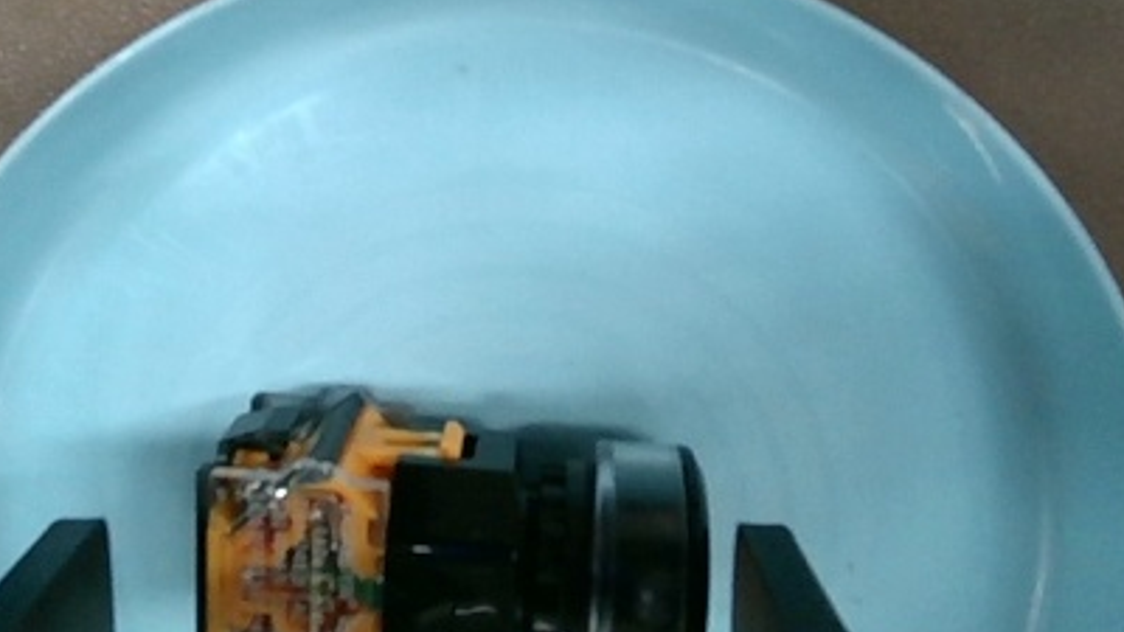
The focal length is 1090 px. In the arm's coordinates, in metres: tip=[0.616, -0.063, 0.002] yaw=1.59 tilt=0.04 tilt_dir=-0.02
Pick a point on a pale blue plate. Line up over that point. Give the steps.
Pale blue plate: pixel (510, 167)
Spot straight below the gripper: (421, 586)
Error right in the picture: about 0.014 m
Error up in the picture: about 0.064 m
Picture right, in the arm's axes = (cos(yaw), sin(yaw)) = (cos(1.59), sin(1.59)) = (-0.019, 1.000)
Picture up, in the arm's axes = (-sin(yaw), cos(yaw)) = (-1.000, -0.019)
Move = error right * picture right + error up * picture up = 0.014 * (-0.019, 1.000) + 0.064 * (-1.000, -0.019) = (-0.064, 0.013) m
Goal = tip + move = (0.616, -0.063) + (-0.064, 0.013) = (0.552, -0.050) m
Distance to move = sqrt((-0.064)^2 + 0.013^2) = 0.065 m
Lined up before moving (within 0.02 m)? 0.065 >= 0.02, so no
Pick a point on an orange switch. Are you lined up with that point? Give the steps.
Orange switch: pixel (344, 568)
Spot straight below the gripper: (421, 586)
Error right in the picture: about -0.009 m
Error up in the picture: about 0.015 m
Picture right, in the arm's axes = (cos(yaw), sin(yaw)) = (cos(1.59), sin(1.59)) = (-0.019, 1.000)
Picture up, in the arm's axes = (-sin(yaw), cos(yaw)) = (-1.000, -0.019)
Move = error right * picture right + error up * picture up = -0.009 * (-0.019, 1.000) + 0.015 * (-1.000, -0.019) = (-0.015, -0.009) m
Goal = tip + move = (0.616, -0.063) + (-0.015, -0.009) = (0.601, -0.072) m
Distance to move = sqrt((-0.015)^2 + (-0.009)^2) = 0.017 m
Lined up (within 0.02 m)? 0.017 < 0.02, so yes
